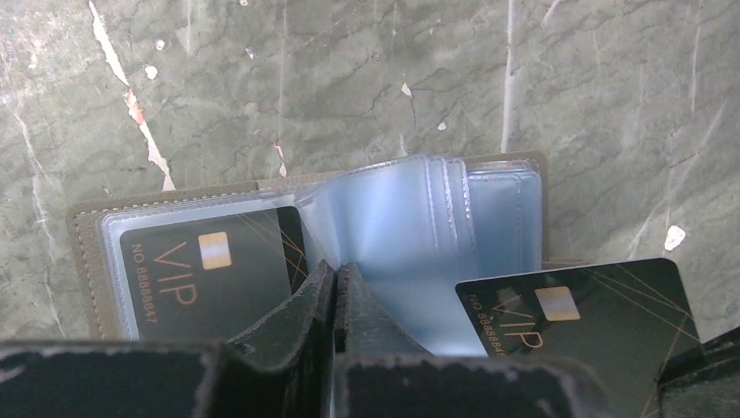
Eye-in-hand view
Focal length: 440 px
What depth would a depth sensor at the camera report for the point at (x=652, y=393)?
The camera is separated from the point at (x=652, y=393) by 115 mm.
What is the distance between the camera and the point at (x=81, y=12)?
Measured from the camera, the point at (x=81, y=12) is 128 mm away.
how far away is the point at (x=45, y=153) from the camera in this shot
The point at (x=45, y=153) sits 132 mm from the camera.
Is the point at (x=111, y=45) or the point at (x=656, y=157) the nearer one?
The point at (x=111, y=45) and the point at (x=656, y=157) differ in depth, and the closer of them is the point at (x=111, y=45).
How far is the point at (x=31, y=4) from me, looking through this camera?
Relative to the camera, the point at (x=31, y=4) sits at a depth of 126 mm.
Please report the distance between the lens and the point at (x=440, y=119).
The point at (x=440, y=119) sits 154 mm from the camera.
